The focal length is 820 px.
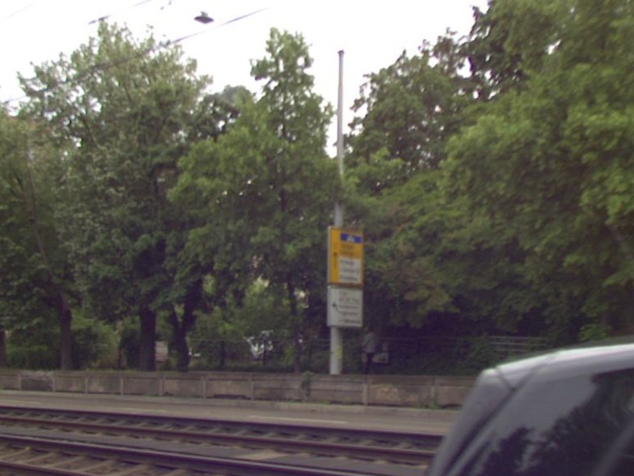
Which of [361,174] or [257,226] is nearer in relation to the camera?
[257,226]

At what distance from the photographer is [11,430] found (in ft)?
43.5

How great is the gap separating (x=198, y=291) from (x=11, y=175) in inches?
503

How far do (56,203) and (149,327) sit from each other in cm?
899

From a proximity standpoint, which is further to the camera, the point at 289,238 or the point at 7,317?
the point at 7,317

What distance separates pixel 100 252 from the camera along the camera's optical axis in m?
29.4

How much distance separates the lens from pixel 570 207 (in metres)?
20.3

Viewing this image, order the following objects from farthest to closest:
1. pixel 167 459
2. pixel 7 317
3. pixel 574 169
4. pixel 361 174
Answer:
1. pixel 7 317
2. pixel 361 174
3. pixel 574 169
4. pixel 167 459

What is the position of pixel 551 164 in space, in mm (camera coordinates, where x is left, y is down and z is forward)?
(-5564, -1643, 20166)

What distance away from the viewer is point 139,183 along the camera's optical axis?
2977 centimetres

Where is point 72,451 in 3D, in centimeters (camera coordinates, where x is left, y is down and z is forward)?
(330, 278, 1074)

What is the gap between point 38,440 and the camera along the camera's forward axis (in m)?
11.3

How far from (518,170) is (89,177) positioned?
19.0 meters

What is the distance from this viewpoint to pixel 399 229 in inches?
1087

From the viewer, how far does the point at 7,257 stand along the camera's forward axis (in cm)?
3519

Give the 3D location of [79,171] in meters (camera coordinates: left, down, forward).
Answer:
(10.34, -2.78, 36.04)

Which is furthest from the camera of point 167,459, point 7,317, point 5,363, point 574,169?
point 5,363

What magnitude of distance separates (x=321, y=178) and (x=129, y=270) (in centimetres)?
784

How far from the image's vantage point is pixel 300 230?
25630 millimetres

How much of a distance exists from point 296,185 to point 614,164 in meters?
10.0

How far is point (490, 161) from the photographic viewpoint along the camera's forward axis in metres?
20.4

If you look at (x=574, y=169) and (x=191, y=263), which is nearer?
(x=574, y=169)

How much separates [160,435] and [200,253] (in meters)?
13.7
